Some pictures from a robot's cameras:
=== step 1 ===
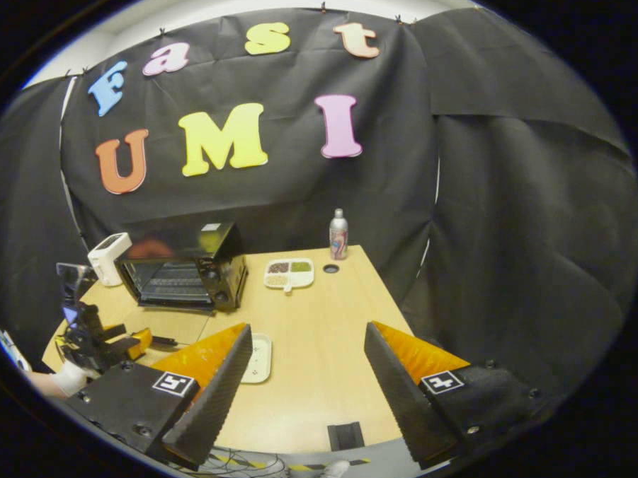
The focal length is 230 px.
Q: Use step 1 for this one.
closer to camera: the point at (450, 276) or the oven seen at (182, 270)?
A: The oven seen at (182, 270)
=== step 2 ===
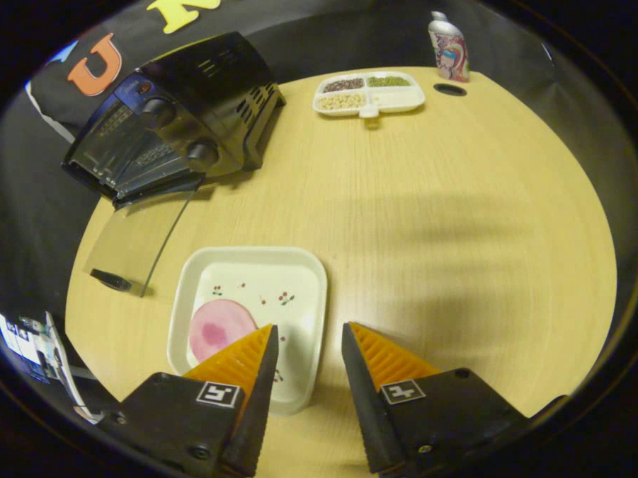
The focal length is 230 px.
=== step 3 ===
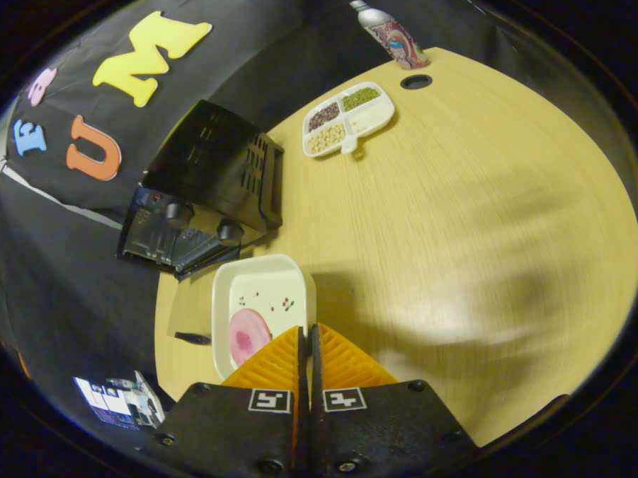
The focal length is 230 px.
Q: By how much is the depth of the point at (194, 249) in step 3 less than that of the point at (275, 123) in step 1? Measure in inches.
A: 14.9 inches
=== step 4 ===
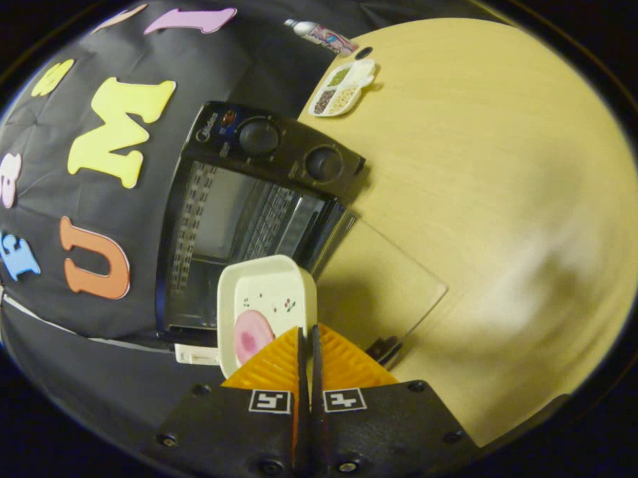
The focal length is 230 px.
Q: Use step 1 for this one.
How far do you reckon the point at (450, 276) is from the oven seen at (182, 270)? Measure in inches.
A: 42.7 inches
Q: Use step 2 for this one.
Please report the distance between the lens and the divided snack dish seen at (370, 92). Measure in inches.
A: 9.5 inches
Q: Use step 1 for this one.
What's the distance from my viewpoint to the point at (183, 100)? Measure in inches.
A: 24.8 inches
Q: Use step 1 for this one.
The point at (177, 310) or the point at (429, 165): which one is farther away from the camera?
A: The point at (429, 165)
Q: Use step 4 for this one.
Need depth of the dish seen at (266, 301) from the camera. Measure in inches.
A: 7.6 inches
